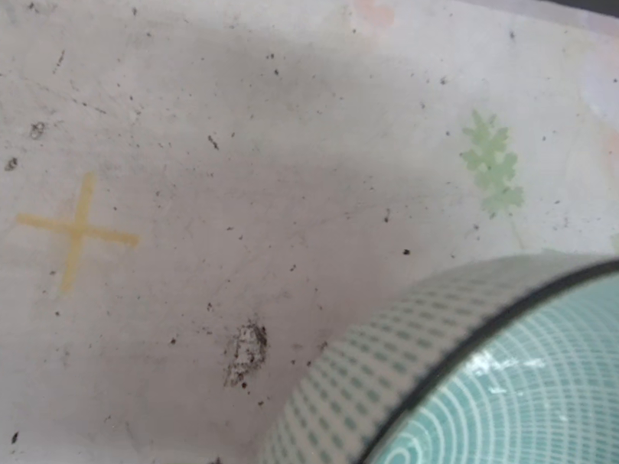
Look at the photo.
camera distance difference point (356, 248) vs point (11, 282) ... 4 centimeters.
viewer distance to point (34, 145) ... 14 centimeters.
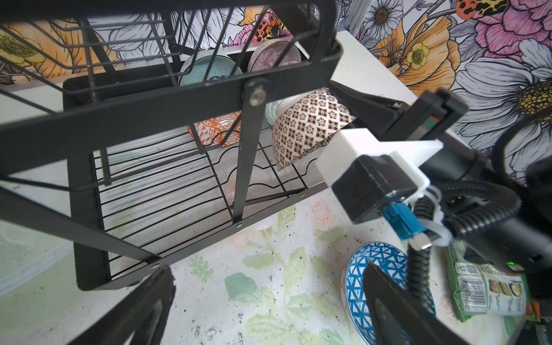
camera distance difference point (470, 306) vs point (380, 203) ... 19 centimeters.
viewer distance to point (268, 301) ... 26 centimeters.
